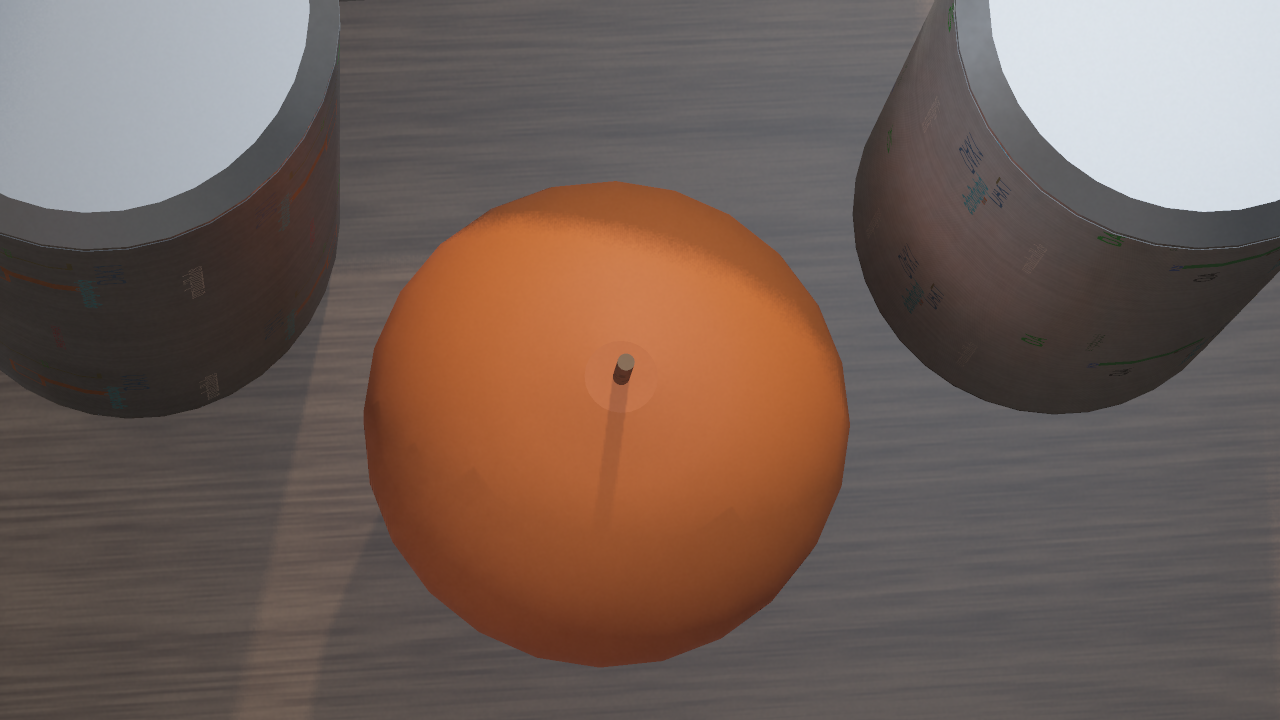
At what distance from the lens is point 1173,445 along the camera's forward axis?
2.188ft

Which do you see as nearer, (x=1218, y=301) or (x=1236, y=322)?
(x=1218, y=301)

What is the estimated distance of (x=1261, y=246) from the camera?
0.556 metres

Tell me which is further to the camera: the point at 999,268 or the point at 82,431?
the point at 82,431

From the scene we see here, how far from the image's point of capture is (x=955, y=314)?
627mm

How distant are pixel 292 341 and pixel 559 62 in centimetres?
6.6

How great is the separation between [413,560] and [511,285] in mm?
47

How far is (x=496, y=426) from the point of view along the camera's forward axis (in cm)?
59.3

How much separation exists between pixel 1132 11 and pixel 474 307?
11.0 cm

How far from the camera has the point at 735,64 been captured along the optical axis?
0.675m

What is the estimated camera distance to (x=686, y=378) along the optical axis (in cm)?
59.3

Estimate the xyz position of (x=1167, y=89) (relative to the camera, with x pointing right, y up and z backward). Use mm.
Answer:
(72, 37, -552)

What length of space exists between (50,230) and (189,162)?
0.81 inches

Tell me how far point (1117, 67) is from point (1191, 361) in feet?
0.419

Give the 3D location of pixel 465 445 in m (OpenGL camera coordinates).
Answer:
(-0.026, -0.013, -0.595)

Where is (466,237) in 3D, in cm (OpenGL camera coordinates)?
(-2.6, 1.9, -61.4)

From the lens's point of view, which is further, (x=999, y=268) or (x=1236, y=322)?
(x=1236, y=322)

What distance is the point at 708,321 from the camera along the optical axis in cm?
59.7

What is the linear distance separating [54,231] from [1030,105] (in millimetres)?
133

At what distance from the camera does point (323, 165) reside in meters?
0.579

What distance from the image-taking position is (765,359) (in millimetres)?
600
